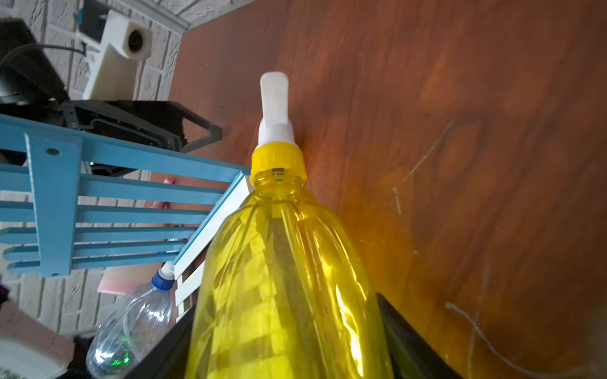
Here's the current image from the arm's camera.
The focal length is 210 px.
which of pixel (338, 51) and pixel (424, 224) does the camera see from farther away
pixel (338, 51)
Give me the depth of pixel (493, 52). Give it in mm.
93
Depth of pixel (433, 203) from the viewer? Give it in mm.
102
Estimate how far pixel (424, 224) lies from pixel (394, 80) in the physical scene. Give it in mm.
78
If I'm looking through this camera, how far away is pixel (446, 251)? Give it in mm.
96
